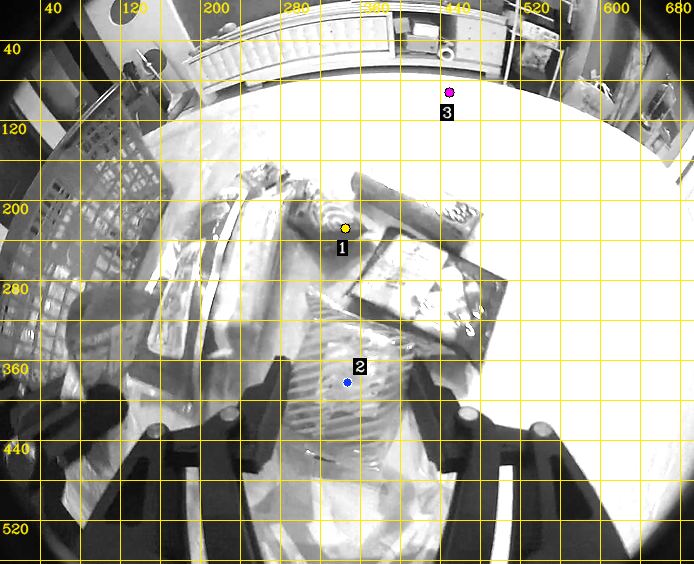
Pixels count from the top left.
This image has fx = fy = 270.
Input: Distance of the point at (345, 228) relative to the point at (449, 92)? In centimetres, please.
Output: Approx. 21.5 cm.
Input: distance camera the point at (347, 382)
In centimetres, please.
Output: Approx. 10.1 cm.
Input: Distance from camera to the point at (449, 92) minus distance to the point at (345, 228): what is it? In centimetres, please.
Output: Approx. 6.6 cm.
